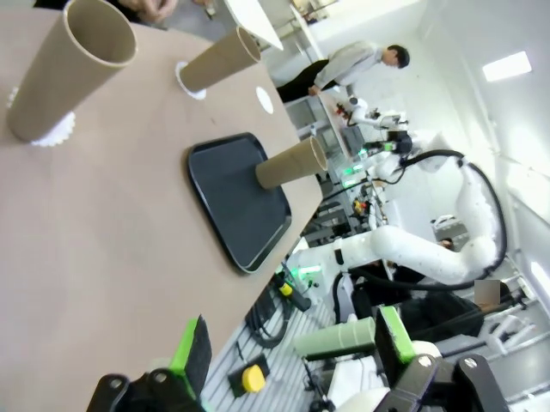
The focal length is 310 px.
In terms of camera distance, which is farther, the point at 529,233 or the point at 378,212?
the point at 529,233

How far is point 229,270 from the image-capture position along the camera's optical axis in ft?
1.771

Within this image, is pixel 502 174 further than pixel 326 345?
Yes

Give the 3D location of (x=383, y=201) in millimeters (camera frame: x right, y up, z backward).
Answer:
(991, 91, -2723)

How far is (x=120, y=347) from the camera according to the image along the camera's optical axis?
0.306 meters

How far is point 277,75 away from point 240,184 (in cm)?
392.4

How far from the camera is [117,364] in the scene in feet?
0.957

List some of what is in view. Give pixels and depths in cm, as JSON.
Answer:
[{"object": "tray", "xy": [236, 202], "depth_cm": 63.4}, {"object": "cups", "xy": [70, 69], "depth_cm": 20.2}]

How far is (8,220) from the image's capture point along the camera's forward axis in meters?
0.232

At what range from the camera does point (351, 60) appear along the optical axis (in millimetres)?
2454

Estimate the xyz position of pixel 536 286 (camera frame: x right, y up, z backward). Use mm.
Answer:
(3371, -963, -2917)

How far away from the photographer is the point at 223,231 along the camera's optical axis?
1.851 ft

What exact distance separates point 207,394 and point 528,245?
173.37 inches

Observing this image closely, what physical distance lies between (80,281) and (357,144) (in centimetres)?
251.3

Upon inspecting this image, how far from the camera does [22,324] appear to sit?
0.214 meters

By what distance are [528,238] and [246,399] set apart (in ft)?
13.953

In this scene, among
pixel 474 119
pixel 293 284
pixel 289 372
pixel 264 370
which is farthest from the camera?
pixel 474 119

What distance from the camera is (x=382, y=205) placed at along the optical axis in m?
2.705
